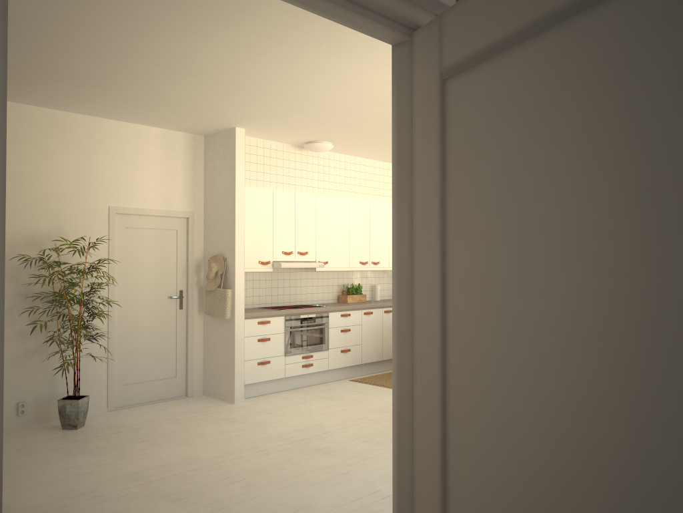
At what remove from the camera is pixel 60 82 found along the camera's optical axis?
15.4 feet

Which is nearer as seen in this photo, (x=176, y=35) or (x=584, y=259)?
(x=584, y=259)

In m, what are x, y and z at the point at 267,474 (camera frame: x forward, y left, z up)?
(4.10, 0.52, -1.54)

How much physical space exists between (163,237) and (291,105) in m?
2.09

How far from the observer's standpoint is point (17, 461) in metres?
4.37

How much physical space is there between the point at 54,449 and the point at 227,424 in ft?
4.66

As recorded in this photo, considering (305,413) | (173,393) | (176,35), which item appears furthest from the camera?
(173,393)

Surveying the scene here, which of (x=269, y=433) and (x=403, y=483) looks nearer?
(x=403, y=483)

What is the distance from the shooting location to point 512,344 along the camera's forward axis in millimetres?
1008

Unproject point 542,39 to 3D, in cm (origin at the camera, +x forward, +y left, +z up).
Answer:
(95, -32, 34)

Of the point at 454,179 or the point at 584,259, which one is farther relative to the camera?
the point at 454,179

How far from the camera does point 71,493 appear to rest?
3.77 metres

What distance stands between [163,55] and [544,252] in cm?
376

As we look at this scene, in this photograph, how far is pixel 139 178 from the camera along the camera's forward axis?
6.11 meters

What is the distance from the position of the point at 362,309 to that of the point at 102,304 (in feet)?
11.2

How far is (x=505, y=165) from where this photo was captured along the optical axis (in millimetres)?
1027

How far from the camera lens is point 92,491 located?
380 centimetres

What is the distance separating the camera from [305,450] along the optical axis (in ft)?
15.2

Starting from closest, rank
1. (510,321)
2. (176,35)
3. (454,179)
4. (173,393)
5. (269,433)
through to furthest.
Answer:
(510,321) → (454,179) → (176,35) → (269,433) → (173,393)

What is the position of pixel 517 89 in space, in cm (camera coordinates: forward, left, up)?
(100, -30, 28)

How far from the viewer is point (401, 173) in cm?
136

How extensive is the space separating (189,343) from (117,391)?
2.91ft

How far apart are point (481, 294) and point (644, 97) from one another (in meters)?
0.44
